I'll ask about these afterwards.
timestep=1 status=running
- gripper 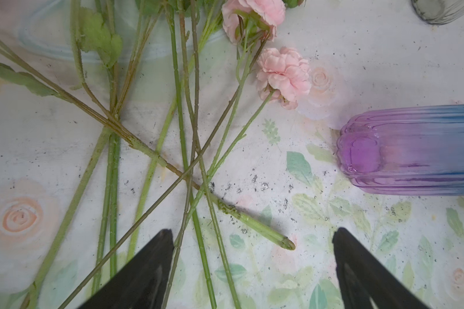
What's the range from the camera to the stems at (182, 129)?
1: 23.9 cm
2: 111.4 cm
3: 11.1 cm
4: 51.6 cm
1
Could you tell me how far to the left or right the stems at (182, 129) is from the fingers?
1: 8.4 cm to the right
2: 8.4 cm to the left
2
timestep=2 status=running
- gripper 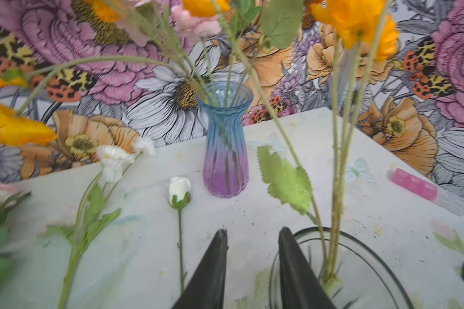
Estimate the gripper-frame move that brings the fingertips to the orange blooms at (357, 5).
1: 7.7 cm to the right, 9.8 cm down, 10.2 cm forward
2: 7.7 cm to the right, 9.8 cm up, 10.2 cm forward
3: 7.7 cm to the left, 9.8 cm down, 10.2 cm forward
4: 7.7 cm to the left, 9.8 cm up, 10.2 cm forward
2
